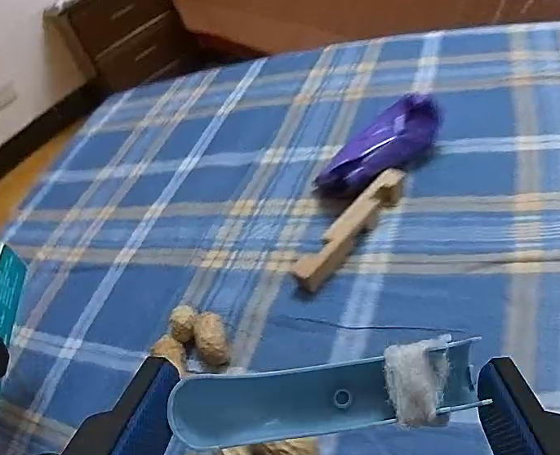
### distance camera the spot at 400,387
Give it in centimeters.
Around 10.9 centimeters

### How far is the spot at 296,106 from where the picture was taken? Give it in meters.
Around 0.351 meters

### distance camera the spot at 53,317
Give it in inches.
Around 11.0 inches

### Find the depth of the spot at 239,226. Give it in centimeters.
Around 27.5 centimeters

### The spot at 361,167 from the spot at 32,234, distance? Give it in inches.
Around 10.2 inches

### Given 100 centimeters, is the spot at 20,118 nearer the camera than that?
No

